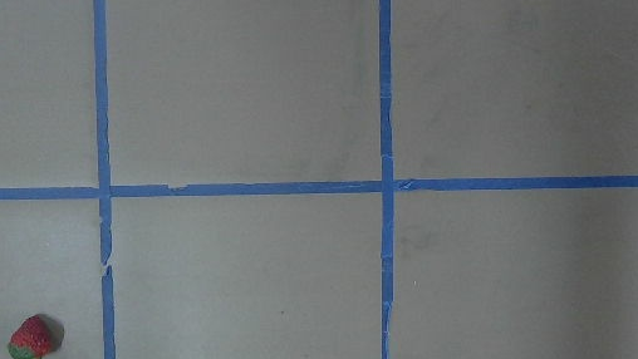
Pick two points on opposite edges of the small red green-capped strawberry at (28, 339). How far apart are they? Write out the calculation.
Actual span ≈ 3.1 cm
Edges: (17, 328), (43, 354)
Span in the image = √((43 − 17)² + (354 − 328)²) = 37 px
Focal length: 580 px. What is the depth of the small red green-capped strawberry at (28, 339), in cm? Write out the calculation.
Depth = focal length × actual span ÷ span in the image = 580 × 3.1 ÷ 37 = 48.6 cm
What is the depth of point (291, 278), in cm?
50.9
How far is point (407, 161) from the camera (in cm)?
50.4
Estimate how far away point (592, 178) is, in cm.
50.8
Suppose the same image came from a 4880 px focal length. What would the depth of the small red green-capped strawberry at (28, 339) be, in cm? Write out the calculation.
Depth = focal length × actual span ÷ span in the image = 4880 × 3.1 ÷ 37 = 408.9 cm
